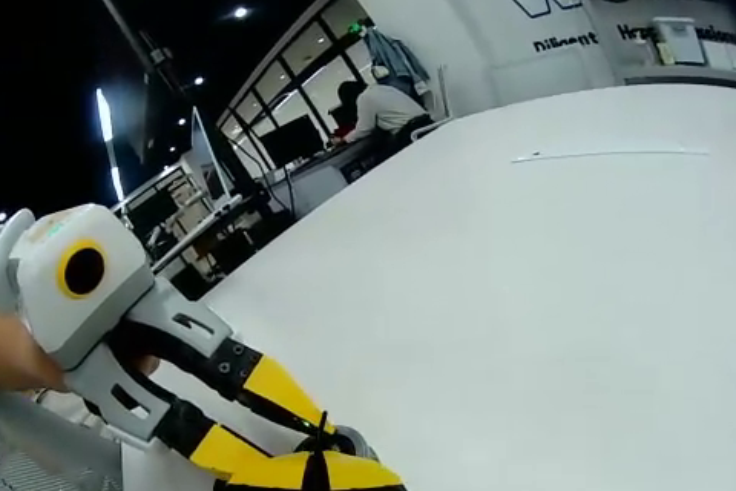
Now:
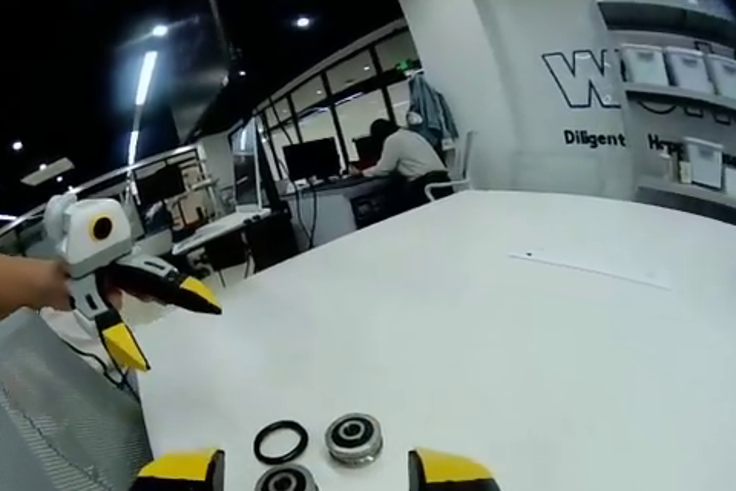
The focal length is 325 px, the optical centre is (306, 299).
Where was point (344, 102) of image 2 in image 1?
[310, 80]
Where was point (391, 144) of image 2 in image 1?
[364, 102]
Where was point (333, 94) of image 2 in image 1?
[296, 75]
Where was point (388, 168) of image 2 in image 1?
[368, 126]
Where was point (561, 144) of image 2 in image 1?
[535, 56]
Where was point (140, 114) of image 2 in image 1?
[112, 149]
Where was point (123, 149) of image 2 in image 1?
[108, 187]
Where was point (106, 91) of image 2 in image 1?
[73, 138]
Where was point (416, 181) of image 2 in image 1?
[400, 132]
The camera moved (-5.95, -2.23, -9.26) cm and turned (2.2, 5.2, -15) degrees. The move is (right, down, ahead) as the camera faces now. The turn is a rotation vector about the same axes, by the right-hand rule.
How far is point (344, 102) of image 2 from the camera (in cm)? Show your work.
Match in image 1: (310, 80)
Lens distortion: too large to triangulate
Depth by eye ≈ 350.2 cm
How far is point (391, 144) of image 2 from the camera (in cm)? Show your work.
Match in image 1: (364, 102)
Lens distortion: too large to triangulate
Depth by eye ≈ 189.1 cm
